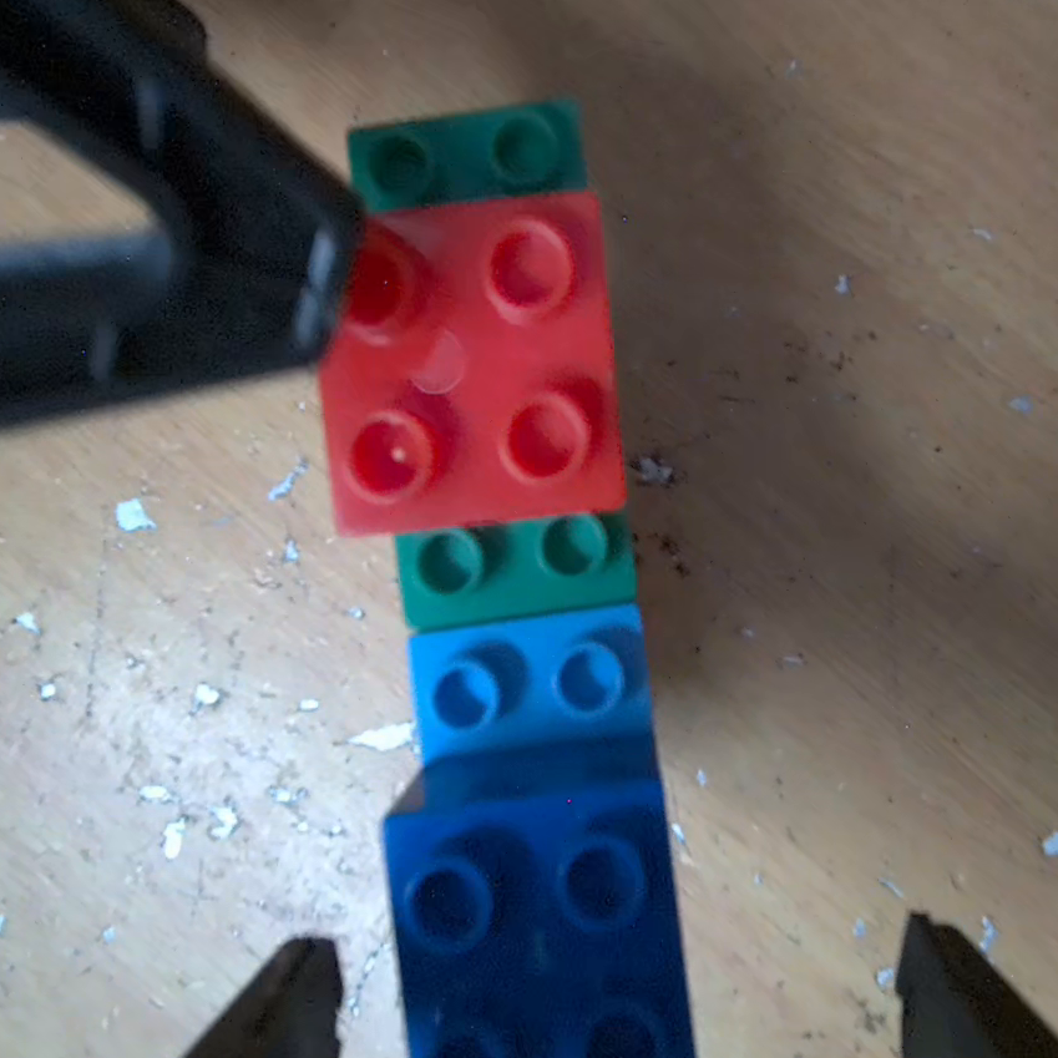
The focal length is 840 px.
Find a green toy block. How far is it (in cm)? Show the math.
Position in the image: (489, 573)
Edges: (400, 585), (634, 554)
Span in pixels = √((634 − 400)² + (585 − 554)²) = 236 px
Real span ≈ 3.1 cm
Distance = focal length × real span / span in pixels = 840 × 3.1 / 236 = 11.0 cm
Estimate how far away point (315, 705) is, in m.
0.186
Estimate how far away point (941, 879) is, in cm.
18.3
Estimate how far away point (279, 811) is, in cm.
18.6
